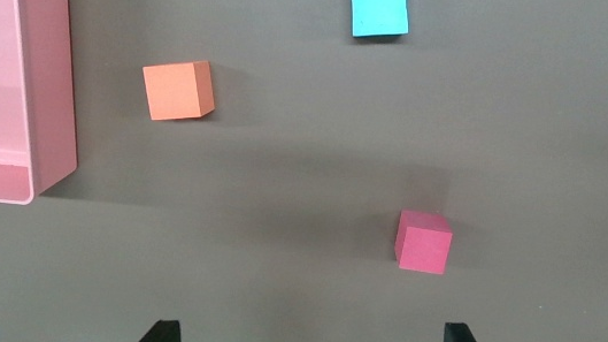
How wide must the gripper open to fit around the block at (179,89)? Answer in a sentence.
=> The real width of the block at (179,89) is roughly 75 millimetres.
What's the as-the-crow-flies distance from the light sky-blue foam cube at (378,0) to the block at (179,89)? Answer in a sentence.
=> Measured in 3D, the distance from the light sky-blue foam cube at (378,0) to the block at (179,89) is 247 millimetres.
